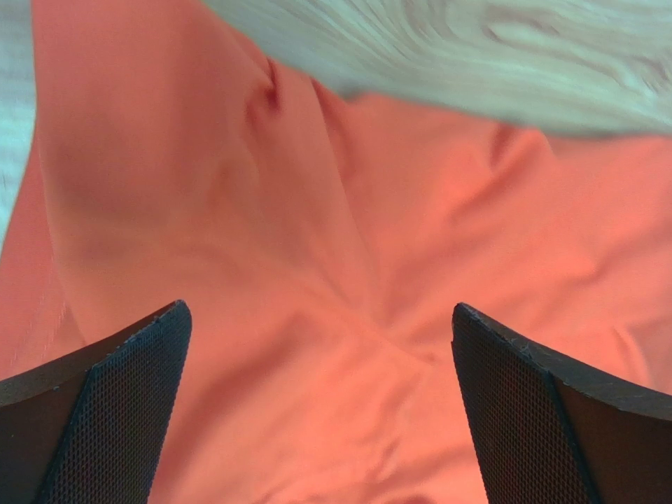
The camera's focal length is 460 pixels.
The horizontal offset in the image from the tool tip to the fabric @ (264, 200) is 2.7 centimetres to the left.
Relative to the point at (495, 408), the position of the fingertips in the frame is higher.
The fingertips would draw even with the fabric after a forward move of 7.4 centimetres.
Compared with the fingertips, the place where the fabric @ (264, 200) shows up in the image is higher.
